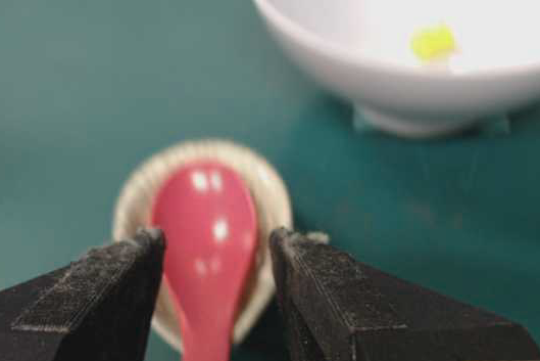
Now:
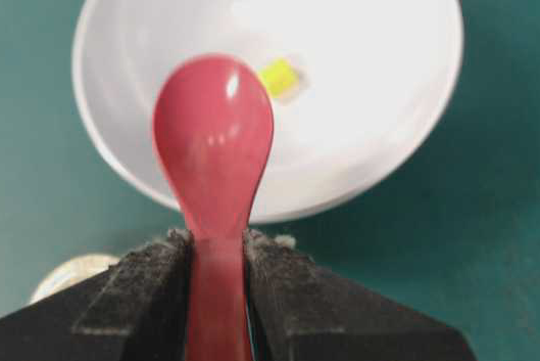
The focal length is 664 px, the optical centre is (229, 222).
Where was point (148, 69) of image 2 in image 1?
out of view
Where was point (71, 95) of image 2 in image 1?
[207, 48]
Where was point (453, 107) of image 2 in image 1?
out of view
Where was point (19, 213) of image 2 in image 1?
[129, 129]
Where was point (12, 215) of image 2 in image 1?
[121, 130]
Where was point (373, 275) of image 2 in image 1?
[534, 227]
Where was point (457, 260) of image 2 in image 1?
out of view
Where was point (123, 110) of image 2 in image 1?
[280, 6]
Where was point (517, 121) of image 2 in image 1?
out of view
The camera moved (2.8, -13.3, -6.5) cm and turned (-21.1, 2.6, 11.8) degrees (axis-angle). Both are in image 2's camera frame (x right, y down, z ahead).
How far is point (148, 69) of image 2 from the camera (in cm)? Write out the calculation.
Match in image 1: out of view, so can't triangulate
Depth by eye ≈ 30.7 cm
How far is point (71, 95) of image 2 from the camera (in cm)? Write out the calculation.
Match in image 1: (207, 48)
Lens distortion: small
With the camera's turn undone = (207, 48) rotated by (21.1, -2.6, -11.8) degrees = (99, -242)
Parallax in y = -242 - 95 = -337 px
Pixels from centre = -242 - 222 = -464 px
Depth = (focal length * move down - pixels from centre * move ahead) / parallax = (664 * (-13.3) - (-464) * (-6.5)) / (-337) = (-8831.2 - 3016) / (-337) = -11847.2 / (-337) = 35.2 cm
